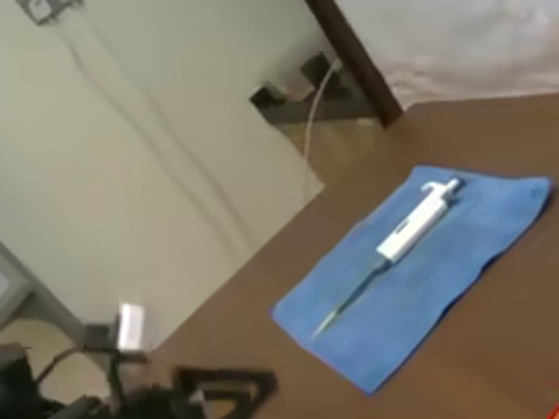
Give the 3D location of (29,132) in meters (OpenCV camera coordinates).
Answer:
(-0.648, -0.203, 1.829)

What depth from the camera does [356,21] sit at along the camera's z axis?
1.18m

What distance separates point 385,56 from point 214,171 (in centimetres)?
94.7

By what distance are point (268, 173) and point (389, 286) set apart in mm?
1344

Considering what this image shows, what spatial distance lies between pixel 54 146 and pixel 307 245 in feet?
3.50

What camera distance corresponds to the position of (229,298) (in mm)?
1073

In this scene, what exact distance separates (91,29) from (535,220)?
1.48 metres

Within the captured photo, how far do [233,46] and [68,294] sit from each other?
843mm

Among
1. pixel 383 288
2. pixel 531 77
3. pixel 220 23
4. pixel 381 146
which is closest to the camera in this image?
pixel 383 288

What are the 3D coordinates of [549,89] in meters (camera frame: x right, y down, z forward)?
(0.372, -0.165, 0.888)

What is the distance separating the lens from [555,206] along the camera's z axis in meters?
0.69

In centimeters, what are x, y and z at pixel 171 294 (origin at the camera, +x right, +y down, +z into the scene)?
(-31.0, 25.0, 202.4)

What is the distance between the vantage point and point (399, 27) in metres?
1.08

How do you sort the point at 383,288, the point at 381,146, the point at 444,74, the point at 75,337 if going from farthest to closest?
the point at 75,337 > the point at 381,146 > the point at 444,74 > the point at 383,288

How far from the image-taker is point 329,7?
120.7cm

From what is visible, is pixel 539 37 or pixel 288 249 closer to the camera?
pixel 539 37

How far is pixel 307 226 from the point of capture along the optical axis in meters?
1.09

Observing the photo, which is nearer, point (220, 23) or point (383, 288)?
point (383, 288)

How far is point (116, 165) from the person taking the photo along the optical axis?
1.93m

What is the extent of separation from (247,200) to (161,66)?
18.44 inches

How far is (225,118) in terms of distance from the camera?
202.4 centimetres

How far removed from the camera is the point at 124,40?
6.189 ft
